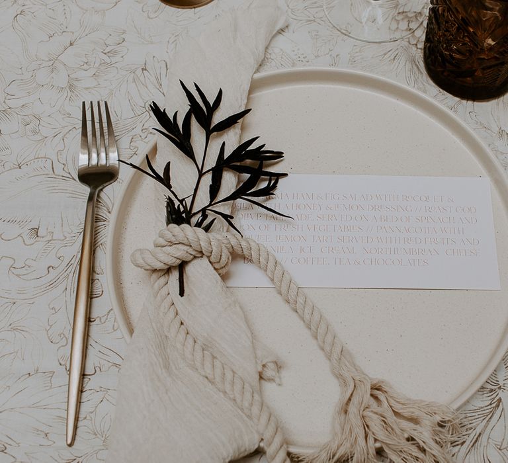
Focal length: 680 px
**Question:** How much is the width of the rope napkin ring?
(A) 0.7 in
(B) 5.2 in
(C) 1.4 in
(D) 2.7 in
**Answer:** (D) 2.7 in

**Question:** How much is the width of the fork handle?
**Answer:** 0.3 in

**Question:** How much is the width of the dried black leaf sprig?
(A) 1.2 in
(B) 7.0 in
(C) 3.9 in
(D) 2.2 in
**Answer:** (C) 3.9 in

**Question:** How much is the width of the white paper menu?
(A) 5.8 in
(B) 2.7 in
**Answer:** (B) 2.7 in

